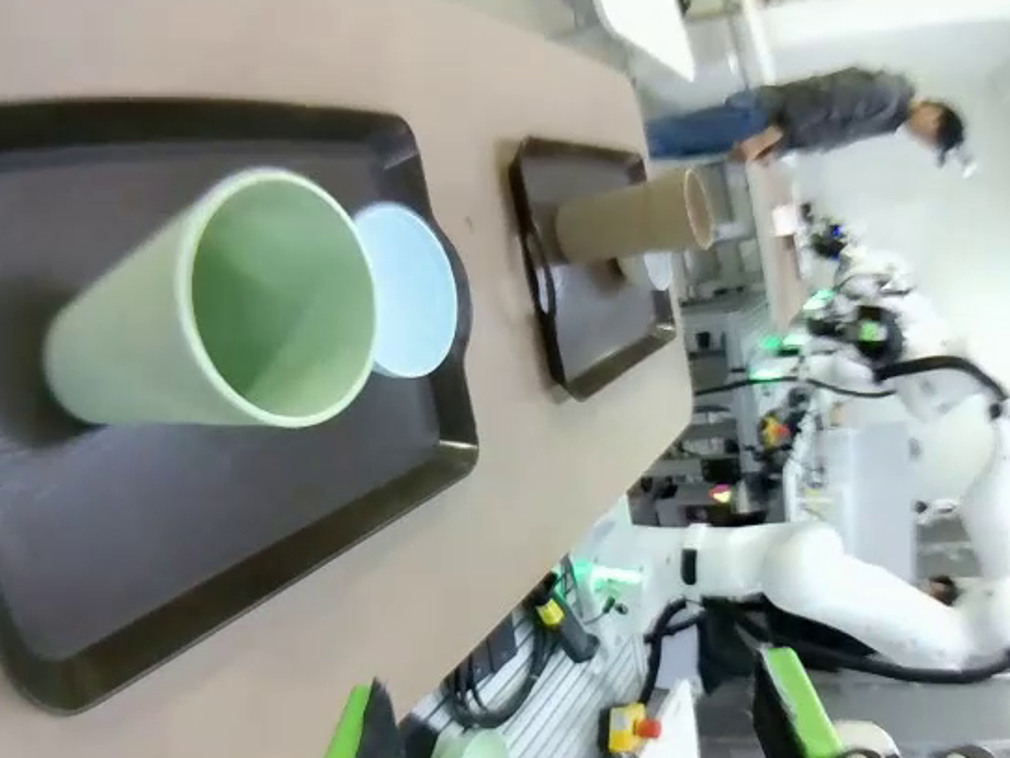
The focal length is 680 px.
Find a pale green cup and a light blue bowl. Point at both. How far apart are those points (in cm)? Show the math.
Pale green cup: pixel (237, 321), depth ≈ 28.1 cm
Light blue bowl: pixel (407, 256), depth ≈ 43.2 cm
Offset in the image plane ≈ 8.4 cm
Depth offset = 43.2 − 28.1 = 15.1 cm
Total distance = √(offset in the image plane² + depth offset²) = √(8.4² + 15.1²) = 17.3 cm
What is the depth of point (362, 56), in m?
0.47
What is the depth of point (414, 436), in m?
0.52
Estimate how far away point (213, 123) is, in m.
0.34
